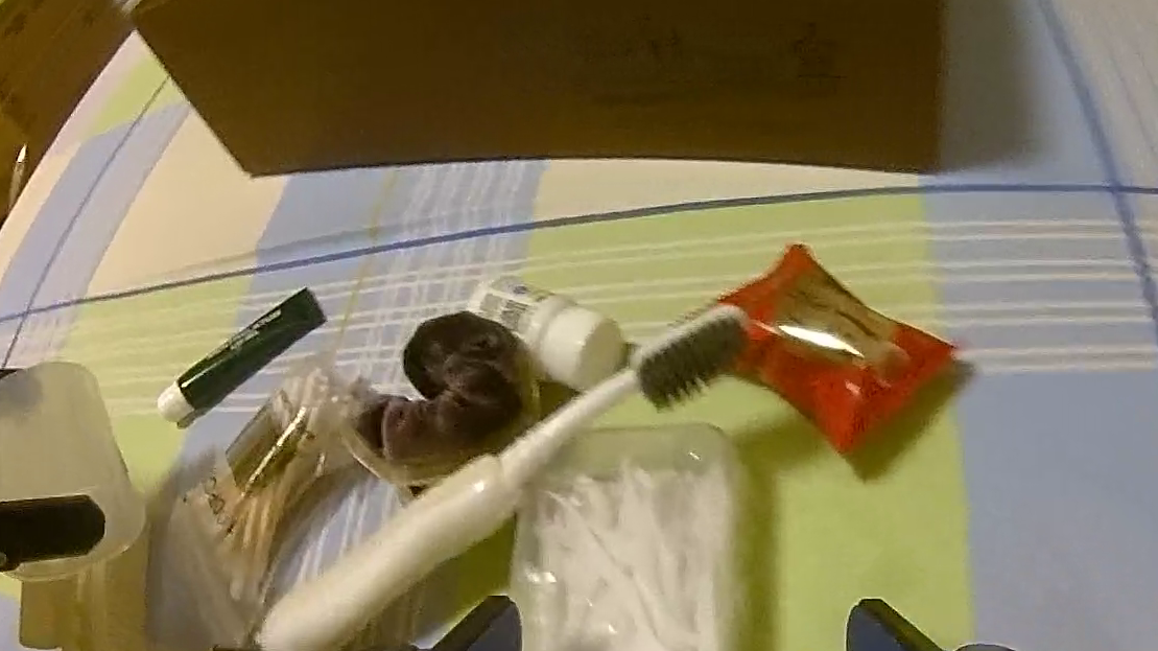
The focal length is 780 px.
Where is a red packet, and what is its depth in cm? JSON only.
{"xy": [849, 366], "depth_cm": 20.1}
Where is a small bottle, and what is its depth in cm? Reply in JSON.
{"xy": [576, 347], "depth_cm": 22.1}
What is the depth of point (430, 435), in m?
0.20
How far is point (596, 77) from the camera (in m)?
0.25
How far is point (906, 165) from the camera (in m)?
0.26
